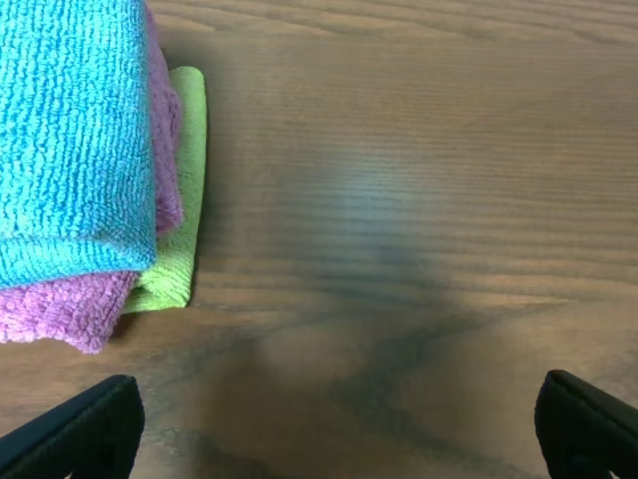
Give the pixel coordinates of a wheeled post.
no wheeled post in view
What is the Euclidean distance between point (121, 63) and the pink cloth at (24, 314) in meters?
0.084
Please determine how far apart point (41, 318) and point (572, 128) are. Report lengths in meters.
0.271
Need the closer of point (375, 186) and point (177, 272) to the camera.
point (177, 272)
